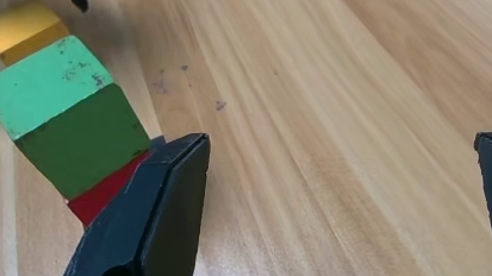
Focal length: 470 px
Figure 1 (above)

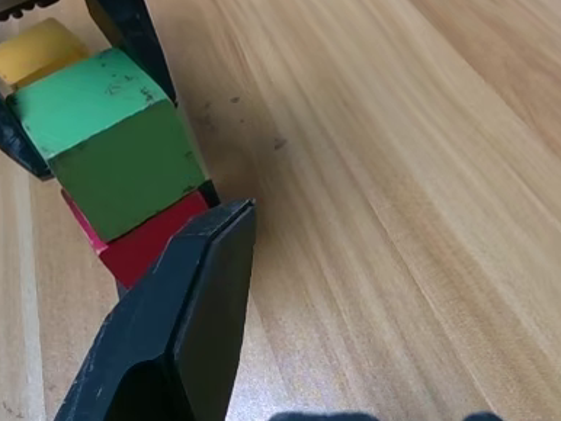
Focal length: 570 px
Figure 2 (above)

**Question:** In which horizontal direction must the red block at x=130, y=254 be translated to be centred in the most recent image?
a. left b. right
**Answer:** b

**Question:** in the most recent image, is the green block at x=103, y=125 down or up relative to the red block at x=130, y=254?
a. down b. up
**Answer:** b

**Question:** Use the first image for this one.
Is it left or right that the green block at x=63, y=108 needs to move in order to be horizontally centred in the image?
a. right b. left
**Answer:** a

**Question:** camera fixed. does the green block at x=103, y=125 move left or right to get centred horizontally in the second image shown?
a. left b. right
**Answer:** b

